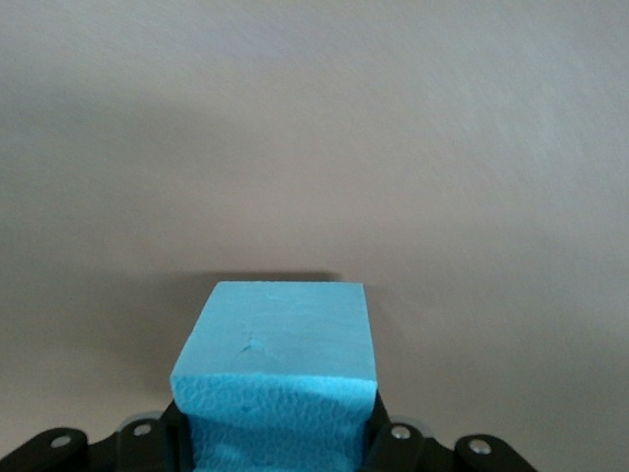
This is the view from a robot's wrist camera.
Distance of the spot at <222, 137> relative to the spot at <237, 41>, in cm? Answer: ~3.5 centimetres
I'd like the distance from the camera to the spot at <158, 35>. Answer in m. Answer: ~0.156 metres
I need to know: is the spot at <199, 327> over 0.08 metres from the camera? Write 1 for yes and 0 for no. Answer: 1
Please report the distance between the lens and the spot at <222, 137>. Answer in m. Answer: ~0.166 metres
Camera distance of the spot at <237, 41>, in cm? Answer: ~15.7 centimetres
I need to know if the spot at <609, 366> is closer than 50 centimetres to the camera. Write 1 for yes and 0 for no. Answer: 1
